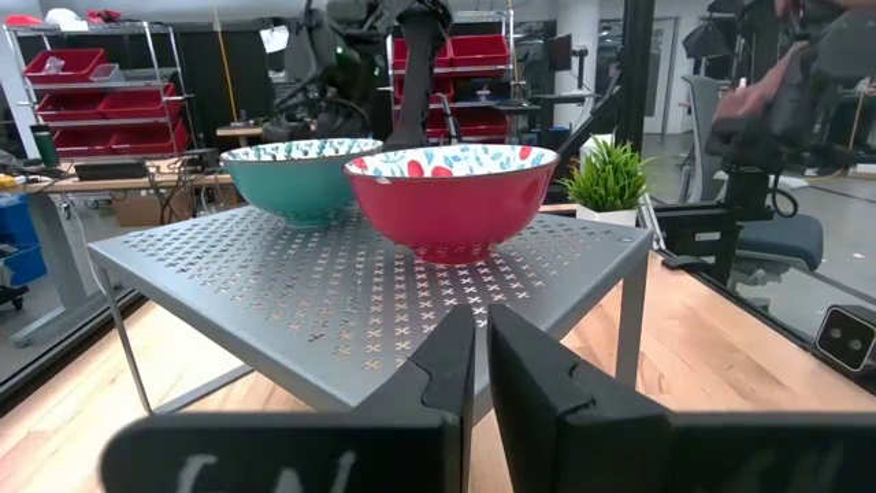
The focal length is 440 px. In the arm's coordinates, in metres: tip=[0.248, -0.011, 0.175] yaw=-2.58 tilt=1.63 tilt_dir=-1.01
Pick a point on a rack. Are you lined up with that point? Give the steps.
Rack: pixel (342, 286)
Spot straight below the gripper: below the picture
Error right in the picture: about -0.063 m
Error up in the picture: about 0.109 m
Picture right, in the arm's axes = (cos(yaw), sin(yaw)) = (cos(-2.58), sin(-2.58)) = (-0.846, -0.533)
Picture up, in the arm's axes = (-sin(yaw), cos(yaw)) = (0.533, -0.846)
Move = error right * picture right + error up * picture up = -0.063 * (-0.846, -0.533) + 0.109 * (0.533, -0.846) = (0.111, -0.059) m
Target = tip + move = (0.248, -0.011) + (0.111, -0.059) = (0.359, -0.070) m
Distance to move = sqrt(0.111^2 + (-0.059)^2) = 0.126 m
Lined up (within 0.02 m)? 0.126 >= 0.02, so no
